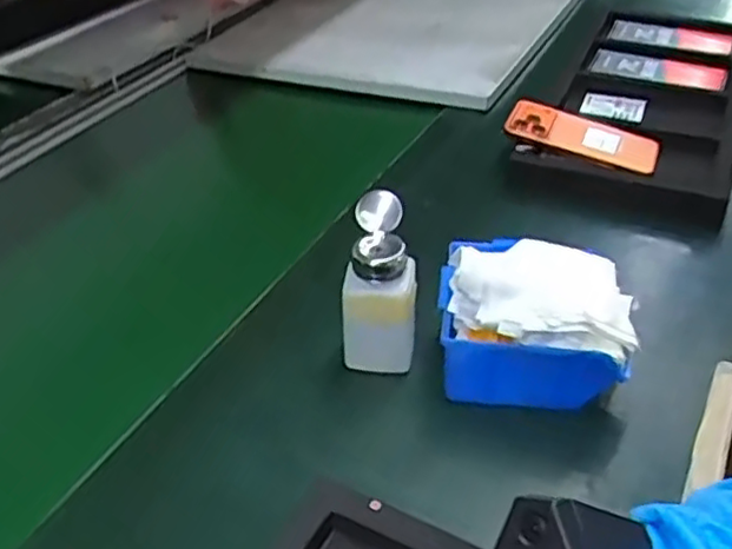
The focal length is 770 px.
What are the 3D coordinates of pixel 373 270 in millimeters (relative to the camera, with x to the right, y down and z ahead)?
(5, -3, 546)

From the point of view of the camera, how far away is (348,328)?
1.900 feet

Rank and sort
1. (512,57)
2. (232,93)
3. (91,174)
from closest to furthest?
(512,57), (232,93), (91,174)

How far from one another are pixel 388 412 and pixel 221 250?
1.764 m

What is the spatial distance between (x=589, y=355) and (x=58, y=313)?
7.323 ft

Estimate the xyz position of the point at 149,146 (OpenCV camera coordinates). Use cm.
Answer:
(-57.7, -34.1, 207.5)

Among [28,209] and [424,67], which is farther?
[28,209]

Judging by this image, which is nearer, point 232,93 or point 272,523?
point 272,523

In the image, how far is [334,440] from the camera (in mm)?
557

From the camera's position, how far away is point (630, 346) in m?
0.530

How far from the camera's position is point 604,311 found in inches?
21.57

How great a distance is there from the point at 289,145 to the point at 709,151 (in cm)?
59.7

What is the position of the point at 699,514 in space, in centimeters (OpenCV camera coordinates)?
(15.4, 11.1, 35.5)

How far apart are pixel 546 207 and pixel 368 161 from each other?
1.194 feet

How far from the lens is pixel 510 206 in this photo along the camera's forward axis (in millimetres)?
759

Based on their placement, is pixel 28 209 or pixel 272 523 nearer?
pixel 272 523

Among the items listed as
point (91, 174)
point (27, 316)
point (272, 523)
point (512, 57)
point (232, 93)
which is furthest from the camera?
point (27, 316)

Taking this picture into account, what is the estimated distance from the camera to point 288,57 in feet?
3.735

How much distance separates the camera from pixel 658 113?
0.801 m

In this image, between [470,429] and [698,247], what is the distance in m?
0.303

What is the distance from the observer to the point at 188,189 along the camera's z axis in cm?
213.7

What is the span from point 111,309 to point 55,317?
0.171m

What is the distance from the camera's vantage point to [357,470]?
1.734 ft
